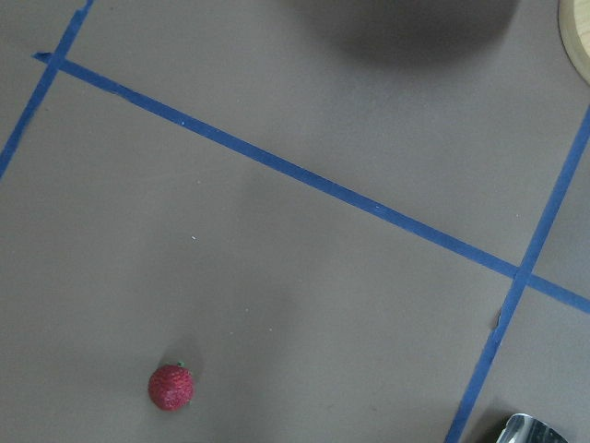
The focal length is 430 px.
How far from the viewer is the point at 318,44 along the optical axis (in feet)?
1.095

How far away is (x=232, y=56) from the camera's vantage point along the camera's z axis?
0.333 meters

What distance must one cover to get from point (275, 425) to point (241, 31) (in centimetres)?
30.1

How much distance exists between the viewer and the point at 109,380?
0.317m

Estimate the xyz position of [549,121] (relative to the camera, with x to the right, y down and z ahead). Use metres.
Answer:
(0.198, -0.077, 0.331)

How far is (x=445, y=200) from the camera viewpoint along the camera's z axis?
327 millimetres

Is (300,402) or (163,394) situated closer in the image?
(163,394)

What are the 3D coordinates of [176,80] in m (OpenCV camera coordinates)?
(-0.093, -0.108, 0.331)

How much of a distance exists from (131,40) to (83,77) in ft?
0.155

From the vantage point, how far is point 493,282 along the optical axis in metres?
0.324

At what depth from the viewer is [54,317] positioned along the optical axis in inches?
12.58

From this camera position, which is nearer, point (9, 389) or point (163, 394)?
point (163, 394)

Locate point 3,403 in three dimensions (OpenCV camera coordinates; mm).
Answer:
(-218, 137, 315)

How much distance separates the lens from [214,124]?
329mm

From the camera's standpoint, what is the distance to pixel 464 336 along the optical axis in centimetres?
32.1

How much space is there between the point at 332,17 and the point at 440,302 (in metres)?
0.236

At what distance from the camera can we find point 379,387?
319 mm

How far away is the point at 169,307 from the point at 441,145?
242mm

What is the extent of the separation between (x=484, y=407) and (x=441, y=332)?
64mm

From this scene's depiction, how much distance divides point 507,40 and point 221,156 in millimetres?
242
